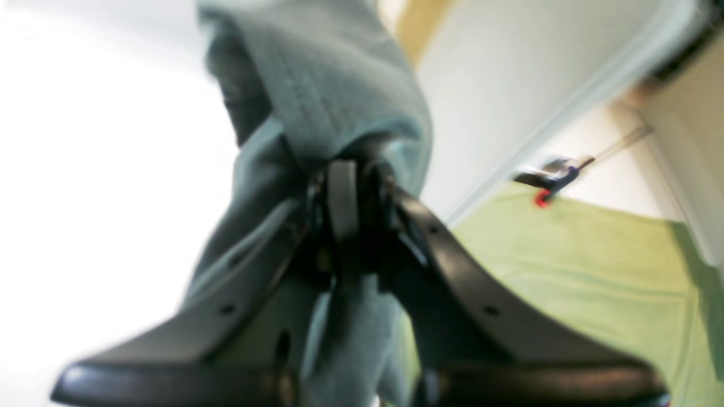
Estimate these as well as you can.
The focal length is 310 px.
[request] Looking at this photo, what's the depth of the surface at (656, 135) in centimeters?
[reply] It's roughly 117.2 centimetres from the lens.
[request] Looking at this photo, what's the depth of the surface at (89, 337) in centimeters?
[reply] It's roughly 34.8 centimetres from the lens.
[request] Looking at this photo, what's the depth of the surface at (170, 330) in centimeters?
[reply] It's roughly 5.2 centimetres from the lens.
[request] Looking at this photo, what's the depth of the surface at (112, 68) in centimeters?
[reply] It's roughly 52.3 centimetres from the lens.
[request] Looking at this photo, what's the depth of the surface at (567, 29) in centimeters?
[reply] It's roughly 33.0 centimetres from the lens.
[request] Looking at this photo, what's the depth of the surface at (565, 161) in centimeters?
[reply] It's roughly 79.9 centimetres from the lens.
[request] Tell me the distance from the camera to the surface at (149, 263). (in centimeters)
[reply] I'd estimate 40.5 centimetres.
